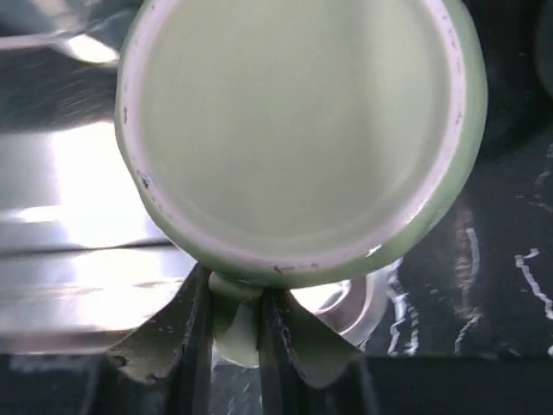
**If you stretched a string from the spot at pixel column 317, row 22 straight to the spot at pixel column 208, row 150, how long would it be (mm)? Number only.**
34

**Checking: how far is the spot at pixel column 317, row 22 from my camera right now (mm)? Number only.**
97

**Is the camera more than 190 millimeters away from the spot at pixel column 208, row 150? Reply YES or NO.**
NO

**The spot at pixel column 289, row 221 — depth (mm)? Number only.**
98

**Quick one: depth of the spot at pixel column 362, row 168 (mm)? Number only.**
96

